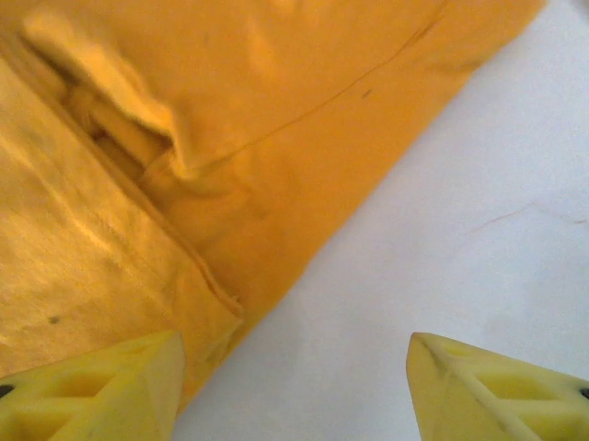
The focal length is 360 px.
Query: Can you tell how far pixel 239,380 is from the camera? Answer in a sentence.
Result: Pixel 239,380 appears at a camera distance of 154 millimetres.
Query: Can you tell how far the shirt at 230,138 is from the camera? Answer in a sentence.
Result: The shirt at 230,138 appears at a camera distance of 159 millimetres.
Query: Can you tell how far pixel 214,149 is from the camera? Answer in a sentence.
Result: Pixel 214,149 appears at a camera distance of 157 millimetres.
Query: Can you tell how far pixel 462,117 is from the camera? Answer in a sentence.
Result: Pixel 462,117 appears at a camera distance of 205 millimetres.
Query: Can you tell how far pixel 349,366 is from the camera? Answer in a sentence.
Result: Pixel 349,366 appears at a camera distance of 167 millimetres.
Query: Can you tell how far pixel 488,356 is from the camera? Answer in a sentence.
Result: Pixel 488,356 appears at a camera distance of 77 millimetres.
